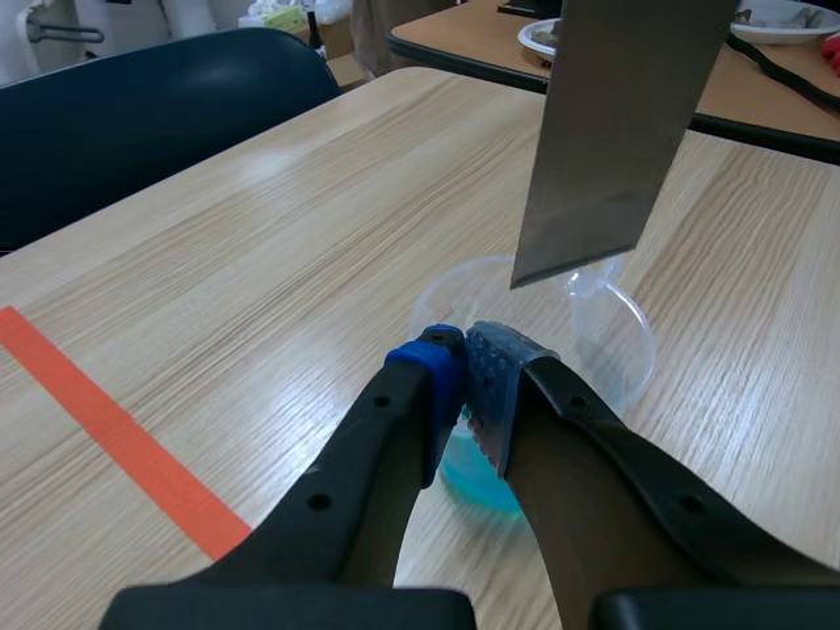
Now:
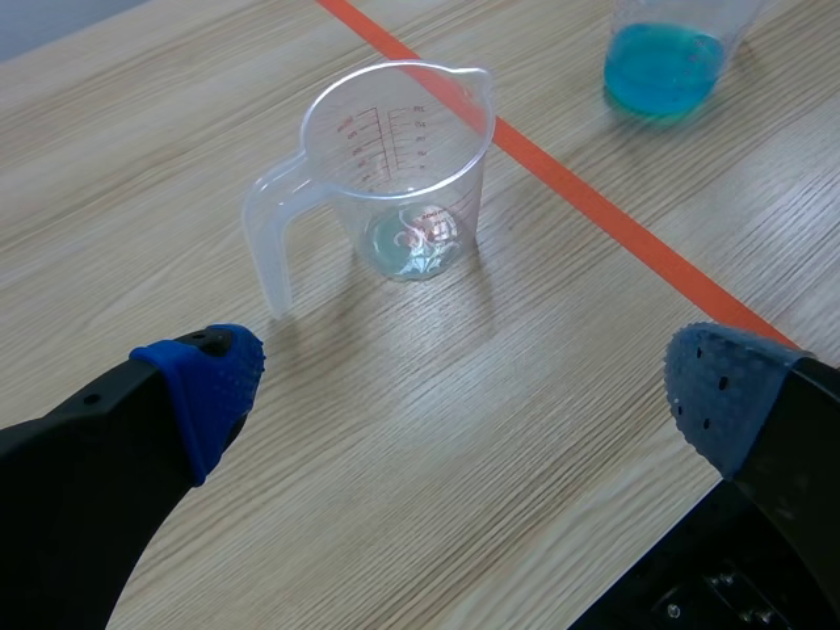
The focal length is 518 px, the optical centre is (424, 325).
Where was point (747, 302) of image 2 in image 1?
out of view
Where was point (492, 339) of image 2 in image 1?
out of view
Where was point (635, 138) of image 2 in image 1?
[505, 562]
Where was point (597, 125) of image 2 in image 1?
[443, 545]
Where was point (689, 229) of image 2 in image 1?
out of view
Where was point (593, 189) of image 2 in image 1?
out of view
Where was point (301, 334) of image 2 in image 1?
out of view
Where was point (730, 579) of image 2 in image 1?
out of view
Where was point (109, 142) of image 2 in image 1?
out of view
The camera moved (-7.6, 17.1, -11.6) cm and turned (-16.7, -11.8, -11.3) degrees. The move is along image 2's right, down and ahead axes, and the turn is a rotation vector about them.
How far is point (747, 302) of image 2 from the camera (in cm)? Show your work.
In image 1: out of view, so can't triangulate
Depth by eye: about 28.0 cm
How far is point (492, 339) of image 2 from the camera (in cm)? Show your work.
In image 1: out of view, so can't triangulate
Depth by eye: about 28.0 cm
